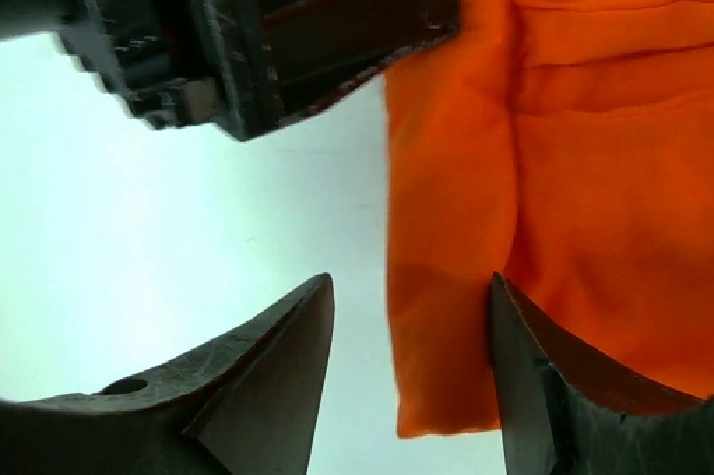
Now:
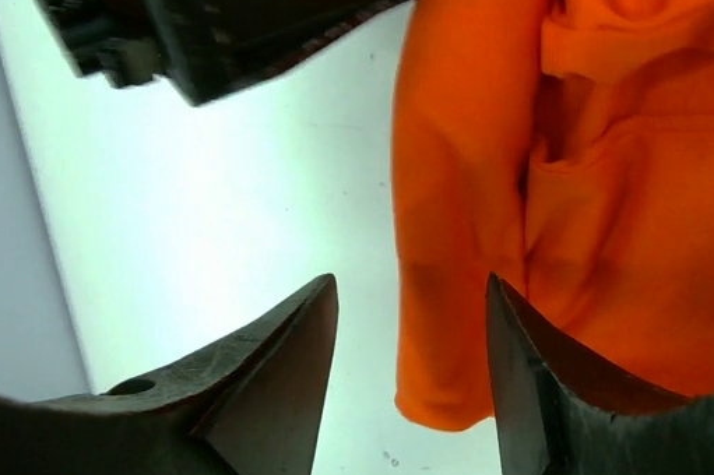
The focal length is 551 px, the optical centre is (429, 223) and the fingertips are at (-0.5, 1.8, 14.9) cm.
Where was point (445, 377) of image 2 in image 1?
[442, 382]
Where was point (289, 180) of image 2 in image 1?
[253, 210]
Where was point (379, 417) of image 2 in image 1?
[357, 445]
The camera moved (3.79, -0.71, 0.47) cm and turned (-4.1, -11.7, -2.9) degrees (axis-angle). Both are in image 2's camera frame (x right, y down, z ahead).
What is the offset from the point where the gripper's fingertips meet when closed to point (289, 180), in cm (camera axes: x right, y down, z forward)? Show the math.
In image 1: (253, 210)
Lens distortion: small
Without the rotation = (253, 210) rotated by (4.1, 11.7, 2.9) degrees = (372, 166)
Shift in x = 372 - 289 = 83 px
Pixels from centre = 372 - 429 = -57 px
Depth = (focal length * move right - pixels from centre * move ahead) / shift = (551 * 3.79 - (-57) * 0.47) / 83 = (2088.29 - (-26.79)) / 83 = 2115.08 / 83 = 25.5 cm
Right of the camera = (x - centre x) * depth / focal length = (289 - 429) * 25.5 / 551 = -6.5 cm
Down from the camera = (y - centre y) * depth / focal length = (180 - 223) * 25.5 / 551 = -2.0 cm
Offset = (right, down, depth) - fingertips = (-6.5, -2.0, 25.5) - (-0.5, 1.8, 14.9) = (-6.0, -3.8, 10.6) cm
Would the fingertips close on that exact spot? no
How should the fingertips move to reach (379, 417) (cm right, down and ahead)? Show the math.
In image 1: (357, 445)
Lens distortion: small
Without the rotation = (357, 445) rotated by (4.1, 11.7, 2.9) degrees = (461, 398)
Shift in x = 461 - 379 = 82 px
Pixels from centre = 461 - 429 = 32 px
Depth = (focal length * move right - pixels from centre * move ahead) / shift = (551 * 3.79 - 32 * 0.47) / 82 = (2088.29 - 15.04) / 82 = 2073.25 / 82 = 25.3 cm
Right of the camera = (x - centre x) * depth / focal length = (379 - 429) * 25.3 / 551 = -2.3 cm
Down from the camera = (y - centre y) * depth / focal length = (417 - 223) * 25.3 / 551 = 8.9 cm
Offset = (right, down, depth) - fingertips = (-2.3, 8.9, 25.3) - (-0.5, 1.8, 14.9) = (-1.8, 7.1, 10.4) cm
Would the fingertips close on that exact spot? no
